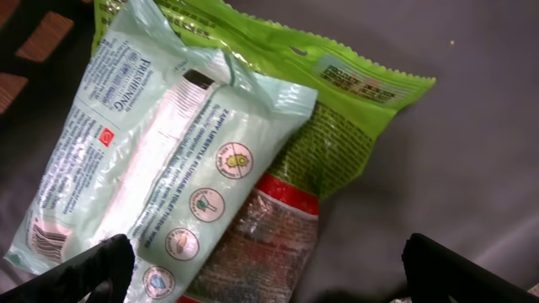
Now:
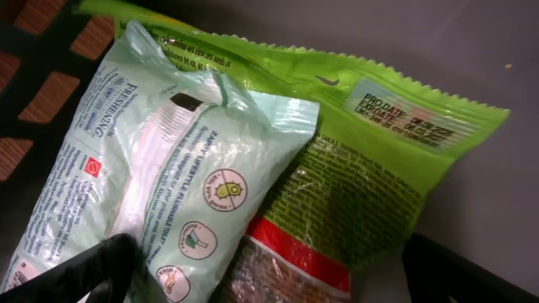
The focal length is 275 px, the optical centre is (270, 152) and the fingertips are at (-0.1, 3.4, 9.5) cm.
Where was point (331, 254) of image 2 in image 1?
[304, 188]
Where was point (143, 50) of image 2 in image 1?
[149, 21]
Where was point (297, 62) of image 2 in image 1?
[273, 34]
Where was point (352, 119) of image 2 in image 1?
[320, 83]
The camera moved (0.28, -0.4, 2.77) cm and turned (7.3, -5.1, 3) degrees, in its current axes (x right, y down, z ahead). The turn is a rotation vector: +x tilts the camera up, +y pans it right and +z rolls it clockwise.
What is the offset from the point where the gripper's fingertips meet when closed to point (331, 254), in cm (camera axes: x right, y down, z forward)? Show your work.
Same point in image 1: (304, 188)
Lens distortion: small
With the camera's turn undone = (304, 188) rotated by (-7.3, 5.1, -3) degrees = (333, 223)
Disparity in y = 223 - 254 = -31 px
Pixels from centre = 223 - 152 = 71 px
Depth = (focal length × move down - pixels from centre × move ahead) / disparity = (275 × (-0.4) - 71 × 2.77) / (-31) = (-110 - 196.67) / (-31) = -306.67 / (-31) = 9.9 cm
Right of the camera = (x - centre x) × depth / focal length = (331 - 270) × 9.9 / 275 = 2.2 cm
Down from the camera = (y - centre y) × depth / focal length = (254 - 152) × 9.9 / 275 = 3.7 cm
Offset = (right, down, depth) - fingertips = (2.2, 3.7, 9.9) - (-0.1, 3.4, 9.5) = (2.3, 0.3, 0.4) cm
Between the fingers? maybe
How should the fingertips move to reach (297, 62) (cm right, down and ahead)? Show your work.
Same point in image 1: (273, 34)
Lens distortion: small
With the camera's turn undone = (273, 34) rotated by (-7.3, 5.1, -3) degrees = (292, 73)
Disparity in y = 73 - 62 = 11 px
Pixels from centre = 73 - 152 = -79 px
Depth = (focal length × move down - pixels from centre × move ahead) / disparity = (275 × (-0.4) - (-79) × 2.77) / 11 = (-110 - (-218.83)) / 11 = 108.83 / 11 = 9.9 cm
Right of the camera = (x - centre x) × depth / focal length = (297 - 270) × 9.9 / 275 = 1.0 cm
Down from the camera = (y - centre y) × depth / focal length = (62 - 152) × 9.9 / 275 = -3.2 cm
Offset = (right, down, depth) - fingertips = (1.0, -3.2, 9.9) - (-0.1, 3.4, 9.5) = (1.1, -6.6, 0.4) cm
Between the fingers? no
